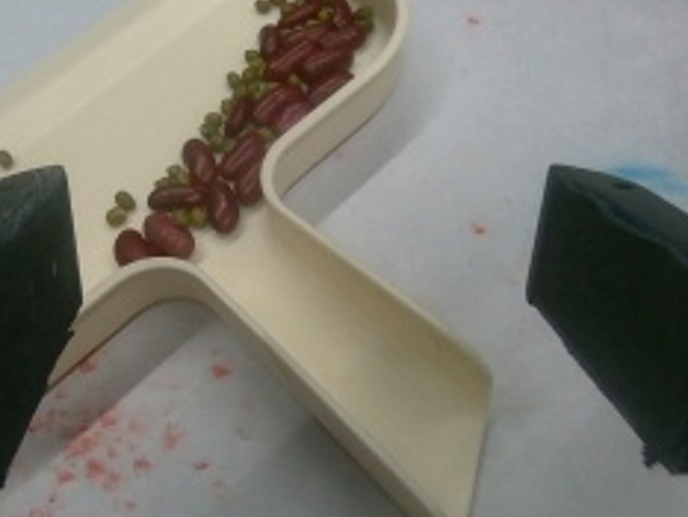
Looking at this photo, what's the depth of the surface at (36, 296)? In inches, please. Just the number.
3.5
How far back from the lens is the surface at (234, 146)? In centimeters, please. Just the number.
16.8
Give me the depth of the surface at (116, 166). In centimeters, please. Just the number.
17.4
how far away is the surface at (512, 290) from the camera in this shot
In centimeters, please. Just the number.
14.7
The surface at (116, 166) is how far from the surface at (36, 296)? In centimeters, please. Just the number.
9.4
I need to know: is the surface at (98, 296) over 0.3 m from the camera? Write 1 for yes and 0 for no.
0
